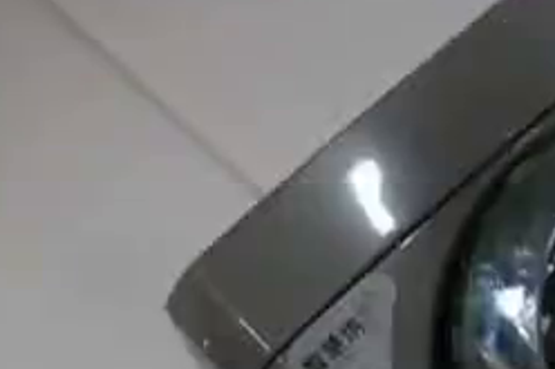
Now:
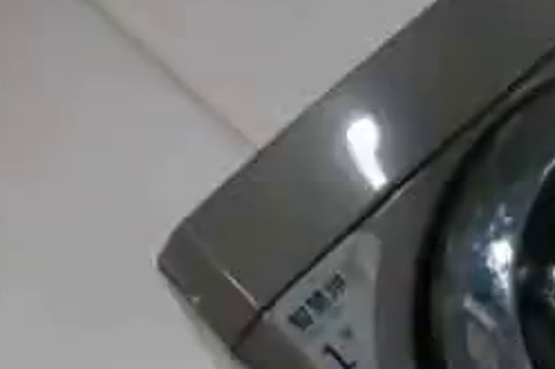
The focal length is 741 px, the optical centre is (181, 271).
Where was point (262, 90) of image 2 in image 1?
[268, 135]
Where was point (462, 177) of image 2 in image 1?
[477, 220]
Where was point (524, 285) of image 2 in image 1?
[546, 331]
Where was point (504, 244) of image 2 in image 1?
[524, 289]
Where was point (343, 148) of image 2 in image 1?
[348, 193]
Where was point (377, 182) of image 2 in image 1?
[384, 227]
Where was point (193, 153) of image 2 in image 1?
[199, 197]
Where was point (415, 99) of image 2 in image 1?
[426, 141]
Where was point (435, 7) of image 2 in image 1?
[444, 51]
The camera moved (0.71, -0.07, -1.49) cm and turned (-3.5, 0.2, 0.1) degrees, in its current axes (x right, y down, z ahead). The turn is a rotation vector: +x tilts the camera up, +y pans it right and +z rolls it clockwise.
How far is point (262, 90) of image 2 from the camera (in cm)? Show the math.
Match in image 1: (268, 135)
Lens distortion: small
With the camera's turn undone = (268, 135) rotated by (3.5, -0.2, -0.1) degrees = (266, 88)
Shift in x = 266 − 262 = 4 px, too small to triangulate
Depth ≈ 171.8 cm
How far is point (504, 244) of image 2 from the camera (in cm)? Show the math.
Match in image 1: (524, 289)
Lens distortion: small
With the camera's turn undone = (524, 289) rotated by (3.5, -0.2, -0.1) degrees = (521, 243)
Shift in x = 521 − 504 = 17 px
Pixels from centre = 521 − 181 = 340 px
Depth = (focal length × move right − pixels from centre × move ahead) ÷ shift = (741 × 0.71 − 340 × (-1.49)) ÷ 17 = (526.11 − (-506.6)) ÷ 17 = 1032.71 ÷ 17 = 60.7 cm
